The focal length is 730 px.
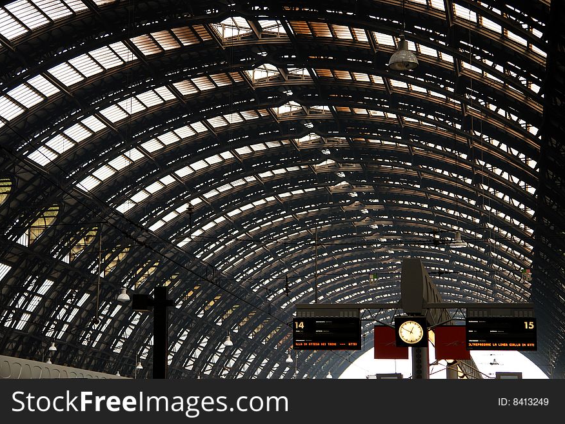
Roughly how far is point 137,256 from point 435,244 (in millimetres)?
24110

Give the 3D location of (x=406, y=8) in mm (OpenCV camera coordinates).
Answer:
(4798, -7917, 28348)

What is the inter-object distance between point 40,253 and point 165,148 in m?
10.9

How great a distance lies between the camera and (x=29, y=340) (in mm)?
51703

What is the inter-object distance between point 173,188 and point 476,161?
20723 millimetres

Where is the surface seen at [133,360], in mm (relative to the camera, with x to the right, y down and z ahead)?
(-13569, 13481, 66301)

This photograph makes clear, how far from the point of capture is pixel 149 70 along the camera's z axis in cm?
3565

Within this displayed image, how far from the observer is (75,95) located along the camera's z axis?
3612cm

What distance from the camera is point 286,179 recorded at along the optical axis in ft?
175

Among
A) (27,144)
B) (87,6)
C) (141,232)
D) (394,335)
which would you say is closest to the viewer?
(394,335)

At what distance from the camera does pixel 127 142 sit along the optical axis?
40.8m

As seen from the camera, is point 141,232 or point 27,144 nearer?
point 27,144

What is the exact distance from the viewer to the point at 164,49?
3506 centimetres

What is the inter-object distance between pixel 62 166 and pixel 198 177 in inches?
428

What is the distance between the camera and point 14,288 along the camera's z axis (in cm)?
4780

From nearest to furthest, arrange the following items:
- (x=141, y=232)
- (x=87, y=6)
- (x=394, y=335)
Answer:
(x=394, y=335), (x=87, y=6), (x=141, y=232)

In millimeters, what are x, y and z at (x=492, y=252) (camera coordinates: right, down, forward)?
(18575, 3538, 64579)

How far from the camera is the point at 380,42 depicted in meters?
32.6

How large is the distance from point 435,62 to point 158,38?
1280cm

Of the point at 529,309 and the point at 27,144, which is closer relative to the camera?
the point at 529,309

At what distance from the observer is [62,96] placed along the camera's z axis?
36365 millimetres

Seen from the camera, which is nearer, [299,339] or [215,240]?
[299,339]

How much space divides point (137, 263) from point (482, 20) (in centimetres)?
3760
